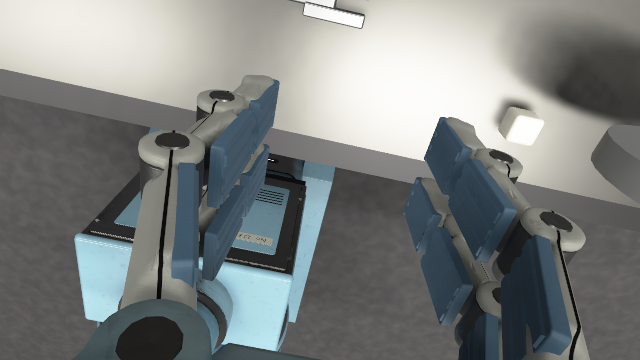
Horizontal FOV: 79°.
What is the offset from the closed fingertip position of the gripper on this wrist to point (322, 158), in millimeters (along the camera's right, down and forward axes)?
(-7, -20, 280)

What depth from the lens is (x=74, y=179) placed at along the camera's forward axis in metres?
1.367

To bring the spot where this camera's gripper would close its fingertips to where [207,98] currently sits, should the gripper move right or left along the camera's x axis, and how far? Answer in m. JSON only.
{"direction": "left", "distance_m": 0.044}

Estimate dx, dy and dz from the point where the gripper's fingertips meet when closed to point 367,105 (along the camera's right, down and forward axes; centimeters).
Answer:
(3.8, -7.2, 24.6)

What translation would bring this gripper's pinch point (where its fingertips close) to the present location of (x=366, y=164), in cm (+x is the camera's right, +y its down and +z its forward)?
(4.1, -1.4, 28.0)

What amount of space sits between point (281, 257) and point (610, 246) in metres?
1.262

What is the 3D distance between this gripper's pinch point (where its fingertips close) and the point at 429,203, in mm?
34

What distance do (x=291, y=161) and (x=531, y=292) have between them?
3.391ft

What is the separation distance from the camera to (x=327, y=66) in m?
0.377

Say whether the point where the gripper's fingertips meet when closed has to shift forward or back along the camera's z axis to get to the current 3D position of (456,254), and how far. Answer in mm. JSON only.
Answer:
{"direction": "back", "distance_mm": 22}

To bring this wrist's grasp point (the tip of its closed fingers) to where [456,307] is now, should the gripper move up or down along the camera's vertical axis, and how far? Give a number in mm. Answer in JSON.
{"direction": "down", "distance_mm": 42}

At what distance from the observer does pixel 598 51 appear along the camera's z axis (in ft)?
1.165

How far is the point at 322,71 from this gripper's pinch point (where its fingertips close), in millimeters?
252

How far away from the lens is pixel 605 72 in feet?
1.194

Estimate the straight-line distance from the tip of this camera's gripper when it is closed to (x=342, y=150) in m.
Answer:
0.275

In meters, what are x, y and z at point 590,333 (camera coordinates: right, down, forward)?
(1.112, 0.631, 1.609)

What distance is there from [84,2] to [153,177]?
36.2 cm

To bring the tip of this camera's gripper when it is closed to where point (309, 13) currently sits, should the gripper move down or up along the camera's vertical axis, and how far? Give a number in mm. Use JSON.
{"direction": "up", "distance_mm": 143}

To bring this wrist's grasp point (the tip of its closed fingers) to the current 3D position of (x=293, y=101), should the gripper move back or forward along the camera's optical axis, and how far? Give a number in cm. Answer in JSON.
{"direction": "forward", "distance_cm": 24.8}

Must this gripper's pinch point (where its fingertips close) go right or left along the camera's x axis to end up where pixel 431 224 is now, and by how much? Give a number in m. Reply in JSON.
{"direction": "right", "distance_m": 0.032}
